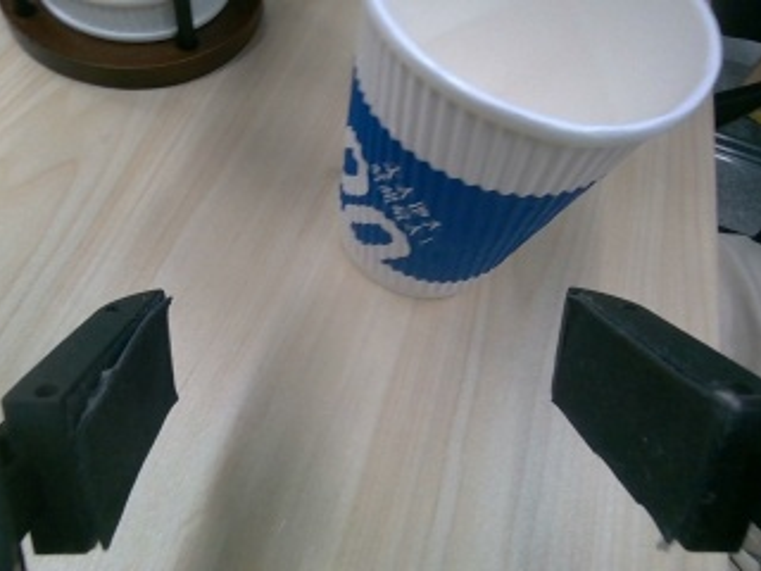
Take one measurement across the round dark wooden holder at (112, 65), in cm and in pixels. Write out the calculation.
True size ≈ 8.5 cm
Edges: (20, 44), (246, 44)
Apparent size = 246 − 20 = 226 px
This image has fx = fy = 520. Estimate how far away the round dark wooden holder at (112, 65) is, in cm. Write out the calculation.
Depth = focal length × true size / apparent size = 520 × 8.5 / 226 = 19.6 cm
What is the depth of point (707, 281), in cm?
19.3
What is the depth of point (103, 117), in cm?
19.0
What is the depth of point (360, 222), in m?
0.152
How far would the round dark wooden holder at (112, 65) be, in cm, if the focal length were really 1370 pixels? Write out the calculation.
Depth = focal length × true size / apparent size = 1370 × 8.5 / 226 = 51.5 cm
